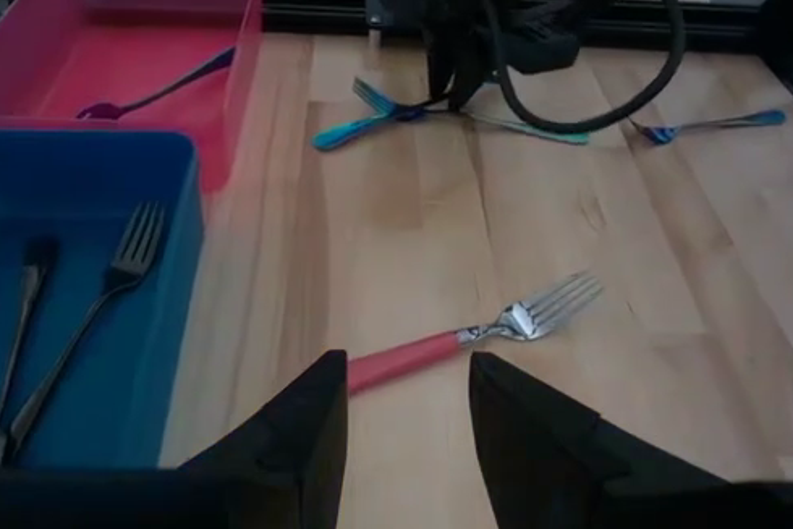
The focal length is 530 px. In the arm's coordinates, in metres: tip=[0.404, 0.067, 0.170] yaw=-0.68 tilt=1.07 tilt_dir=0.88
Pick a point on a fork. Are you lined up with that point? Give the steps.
Fork: pixel (526, 322)
Going straight down, the gripper lands: below the image
Gap right in the image ~ 0.087 m
Gap up in the image ~ 0.144 m
Image right, in the arm's axes = (cos(yaw), sin(yaw)) = (cos(-0.68), sin(-0.68)) = (0.778, -0.629)
Image up, in the arm's axes = (-sin(yaw), cos(yaw)) = (0.629, 0.778)
Move = gap right * image right + gap up * image up = 0.087 * (0.778, -0.629) + 0.144 * (0.629, 0.778) = (0.158, 0.057) m
Target = tip + move = (0.404, 0.067) + (0.158, 0.057) = (0.562, 0.124) m
Length of the move = sqrt(0.158**2 + 0.057**2) = 0.168 m
Lined up (within 0.02 m)? 0.168 >= 0.02, so no
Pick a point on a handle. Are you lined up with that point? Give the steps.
Handle: pixel (376, 368)
Going straight down, the gripper lands: below the image
Gap right in the image ~ -0.007 m
Gap up in the image ~ 0.107 m
Image right, in the arm's axes = (cos(yaw), sin(yaw)) = (cos(-0.68), sin(-0.68)) = (0.778, -0.629)
Image up, in the arm's axes = (-sin(yaw), cos(yaw)) = (0.629, 0.778)
Move = gap right * image right + gap up * image up = -0.007 * (0.778, -0.629) + 0.107 * (0.629, 0.778) = (0.062, 0.088) m
Target = tip + move = (0.404, 0.067) + (0.062, 0.088) = (0.466, 0.155) m
Length of the move = sqrt(0.062**2 + 0.088**2) = 0.108 m
Lined up (within 0.02 m)? 0.108 >= 0.02, so no
